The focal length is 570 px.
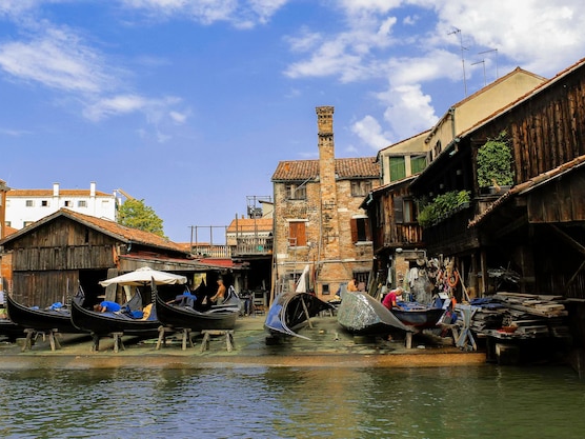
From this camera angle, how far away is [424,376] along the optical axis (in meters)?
11.2

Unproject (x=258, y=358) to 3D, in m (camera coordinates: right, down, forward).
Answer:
(-0.81, 3.28, 13.40)

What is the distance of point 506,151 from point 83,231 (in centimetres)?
1762

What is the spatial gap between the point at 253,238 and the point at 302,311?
45.6ft

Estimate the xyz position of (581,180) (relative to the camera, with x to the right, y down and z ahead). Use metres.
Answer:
(5.09, -0.69, 10.07)

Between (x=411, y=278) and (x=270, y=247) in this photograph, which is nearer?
(x=411, y=278)

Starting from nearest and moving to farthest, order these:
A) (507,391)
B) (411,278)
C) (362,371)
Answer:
(507,391) < (362,371) < (411,278)

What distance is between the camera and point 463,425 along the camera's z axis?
7506mm

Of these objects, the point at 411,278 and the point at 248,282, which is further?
the point at 248,282

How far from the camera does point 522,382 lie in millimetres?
10156

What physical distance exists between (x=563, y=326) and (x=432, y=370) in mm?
2713

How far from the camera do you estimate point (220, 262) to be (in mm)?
35226

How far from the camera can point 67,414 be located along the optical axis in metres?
8.67

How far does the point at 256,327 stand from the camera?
20.8 meters

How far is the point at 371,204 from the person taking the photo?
27.8 metres

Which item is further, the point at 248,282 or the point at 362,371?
the point at 248,282

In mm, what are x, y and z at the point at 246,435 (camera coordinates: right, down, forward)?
(-594, 2798, 7352)

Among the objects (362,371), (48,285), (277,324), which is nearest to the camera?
(362,371)

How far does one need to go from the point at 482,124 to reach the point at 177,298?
35.0ft

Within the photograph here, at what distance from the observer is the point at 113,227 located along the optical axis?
2577 cm

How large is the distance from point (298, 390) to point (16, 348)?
9.89 m

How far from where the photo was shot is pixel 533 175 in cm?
1563

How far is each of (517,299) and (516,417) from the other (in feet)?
12.3
